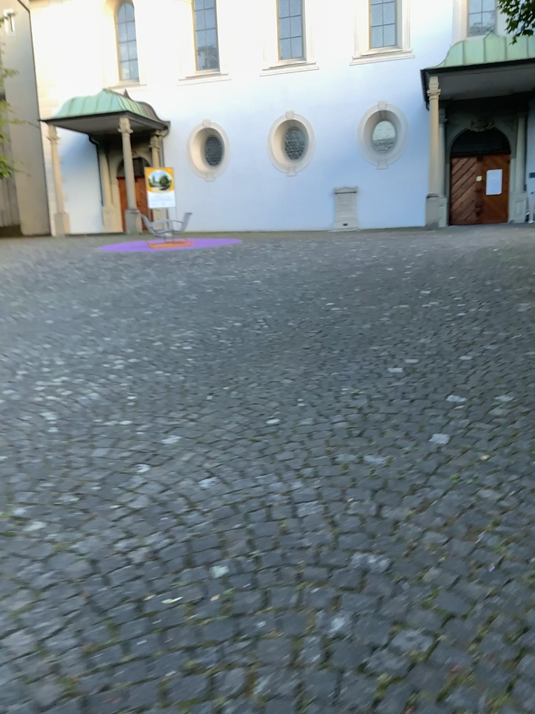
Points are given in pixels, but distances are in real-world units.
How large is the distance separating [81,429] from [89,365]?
146cm

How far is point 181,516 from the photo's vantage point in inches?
92.0

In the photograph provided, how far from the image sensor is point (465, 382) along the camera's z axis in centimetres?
367

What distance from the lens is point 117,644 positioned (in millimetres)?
1668

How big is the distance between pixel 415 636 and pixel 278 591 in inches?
16.7

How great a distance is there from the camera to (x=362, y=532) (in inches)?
84.8

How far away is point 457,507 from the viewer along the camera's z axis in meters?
2.28

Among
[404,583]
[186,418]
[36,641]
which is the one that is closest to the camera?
[36,641]

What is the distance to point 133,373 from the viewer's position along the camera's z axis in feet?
14.4

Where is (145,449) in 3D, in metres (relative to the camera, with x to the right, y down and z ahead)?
(-0.61, 0.50, 3.00)

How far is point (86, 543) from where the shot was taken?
2.18 metres

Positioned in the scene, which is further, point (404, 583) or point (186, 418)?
point (186, 418)

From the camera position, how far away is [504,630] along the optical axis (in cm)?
164

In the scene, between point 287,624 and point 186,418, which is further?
point 186,418

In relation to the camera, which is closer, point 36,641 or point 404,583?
point 36,641

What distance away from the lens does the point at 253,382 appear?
13.2 ft

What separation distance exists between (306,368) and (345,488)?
184 cm

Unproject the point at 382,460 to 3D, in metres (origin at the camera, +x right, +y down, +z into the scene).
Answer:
(0.53, 0.51, 2.73)

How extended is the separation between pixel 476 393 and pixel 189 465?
1736mm

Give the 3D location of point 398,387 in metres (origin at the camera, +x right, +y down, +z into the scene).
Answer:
(0.82, 0.24, 3.71)

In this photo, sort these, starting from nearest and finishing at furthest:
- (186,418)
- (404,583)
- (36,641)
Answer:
(36,641) → (404,583) → (186,418)

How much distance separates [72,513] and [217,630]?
967mm

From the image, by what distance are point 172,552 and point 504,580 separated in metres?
1.09
